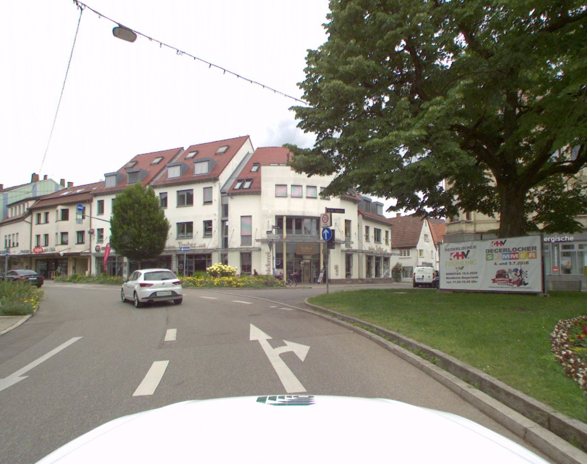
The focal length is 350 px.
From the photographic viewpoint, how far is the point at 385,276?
42.9 metres

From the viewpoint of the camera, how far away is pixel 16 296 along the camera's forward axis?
537 inches

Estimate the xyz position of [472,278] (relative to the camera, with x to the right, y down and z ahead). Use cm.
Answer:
(638, 169, 1282)

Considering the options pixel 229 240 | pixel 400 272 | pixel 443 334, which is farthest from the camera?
pixel 400 272

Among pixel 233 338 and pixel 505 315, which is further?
pixel 505 315

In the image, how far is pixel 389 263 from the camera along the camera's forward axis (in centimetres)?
4371

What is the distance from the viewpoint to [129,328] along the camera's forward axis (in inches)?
342

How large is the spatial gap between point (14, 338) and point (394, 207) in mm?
15930

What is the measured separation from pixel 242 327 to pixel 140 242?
23.5 meters

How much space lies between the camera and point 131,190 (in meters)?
30.2

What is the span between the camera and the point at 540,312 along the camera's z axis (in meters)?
7.99

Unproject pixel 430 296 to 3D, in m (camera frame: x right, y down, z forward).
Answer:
(4.68, 2.21, 12.19)

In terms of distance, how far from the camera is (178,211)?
35580mm

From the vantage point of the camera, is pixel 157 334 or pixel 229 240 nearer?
pixel 157 334

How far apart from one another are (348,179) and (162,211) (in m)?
25.8

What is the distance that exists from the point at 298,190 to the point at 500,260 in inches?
887

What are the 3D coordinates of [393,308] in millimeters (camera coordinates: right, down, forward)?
(2658, 2040, 9456)

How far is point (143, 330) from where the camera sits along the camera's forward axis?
837 centimetres

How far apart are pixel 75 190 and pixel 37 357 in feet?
154

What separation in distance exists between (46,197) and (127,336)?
49.6 m

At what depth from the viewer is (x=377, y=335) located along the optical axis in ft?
22.5

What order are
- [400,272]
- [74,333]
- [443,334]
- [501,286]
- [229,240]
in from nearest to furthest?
1. [443,334]
2. [74,333]
3. [501,286]
4. [229,240]
5. [400,272]

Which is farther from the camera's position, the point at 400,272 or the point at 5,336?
the point at 400,272
